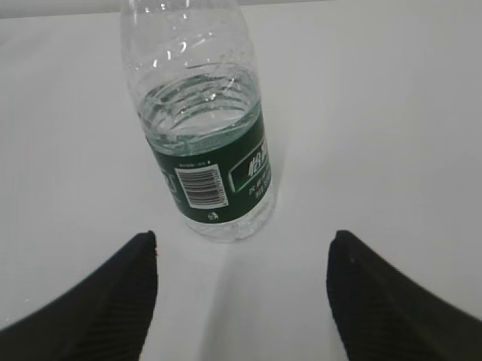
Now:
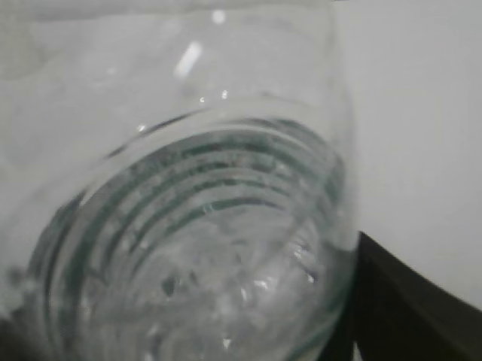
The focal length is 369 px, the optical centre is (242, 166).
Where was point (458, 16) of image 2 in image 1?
[312, 21]
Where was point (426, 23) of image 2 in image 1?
[292, 26]
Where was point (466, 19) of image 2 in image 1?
[317, 24]
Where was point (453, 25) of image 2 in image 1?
[308, 27]
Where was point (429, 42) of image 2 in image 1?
[293, 39]
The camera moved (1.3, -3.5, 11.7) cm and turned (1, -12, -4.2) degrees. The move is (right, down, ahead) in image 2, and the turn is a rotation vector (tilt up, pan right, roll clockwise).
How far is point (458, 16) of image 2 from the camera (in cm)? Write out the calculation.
Match in image 1: (312, 21)
Lens distortion: small
Corrected for the turn = (312, 21) rotated by (-1, 12, 4.2) degrees = (407, 28)
Shift in x = 407 - 458 = -51 px
Pixels from centre = 407 - 242 = 165 px
Depth = (focal length * move right - pixels from centre * move ahead) / shift = (369 * 1.3 - 165 * 11.7) / (-51) = (479.7 - 1930.5) / (-51) = -1450.8 / (-51) = 28.4 cm
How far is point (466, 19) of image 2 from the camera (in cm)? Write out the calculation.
Match in image 1: (317, 24)
Lens distortion: small
Corrected for the turn = (317, 24) rotated by (-1, 12, 4.2) degrees = (412, 31)
Shift in x = 412 - 466 = -54 px
Pixels from centre = 412 - 242 = 170 px
Depth = (focal length * move right - pixels from centre * move ahead) / shift = (369 * 1.3 - 170 * 11.7) / (-54) = (479.7 - 1989) / (-54) = -1509.3 / (-54) = 27.9 cm
